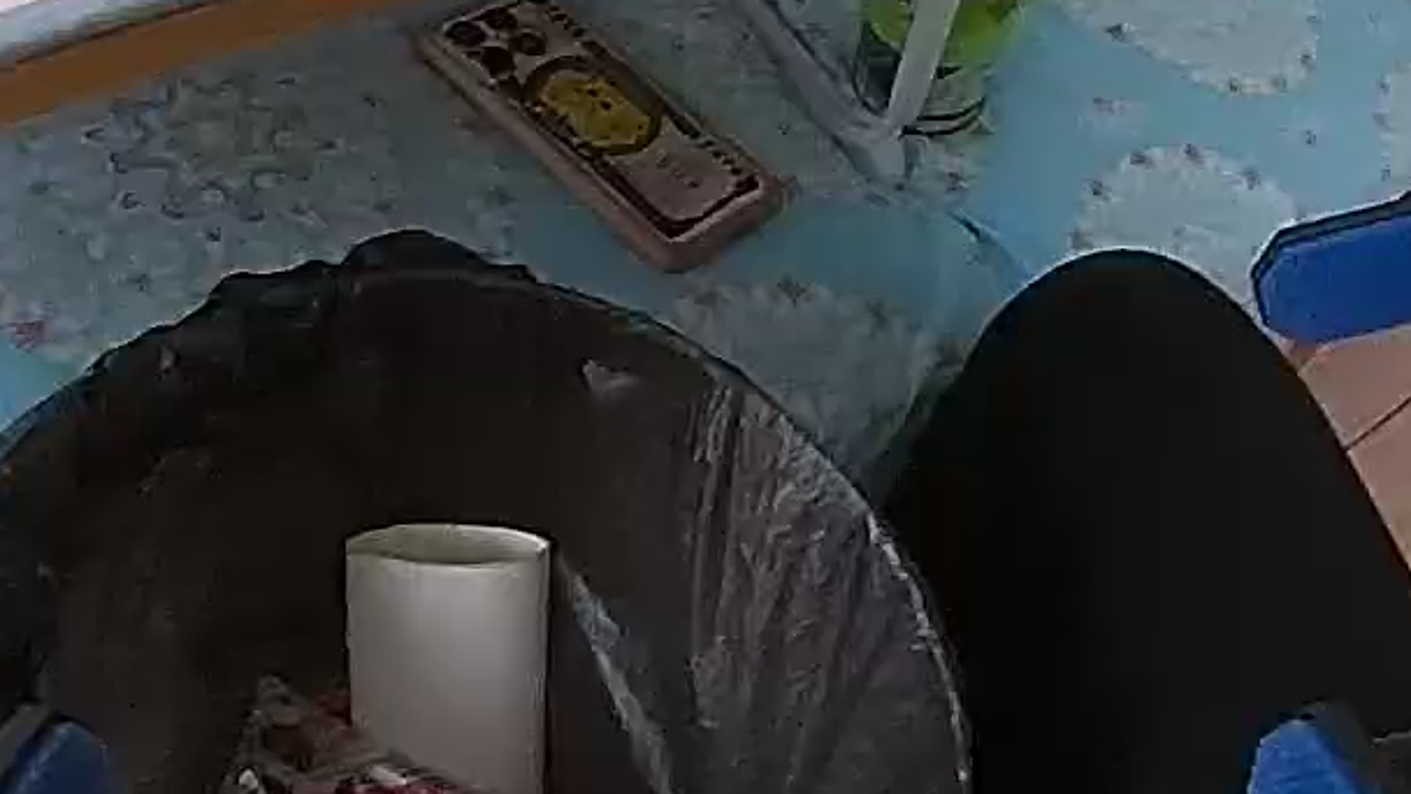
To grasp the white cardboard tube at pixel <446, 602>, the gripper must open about 2.2in.
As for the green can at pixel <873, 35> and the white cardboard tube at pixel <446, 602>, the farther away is the green can.
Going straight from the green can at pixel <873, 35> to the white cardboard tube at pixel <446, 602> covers 14.1in.
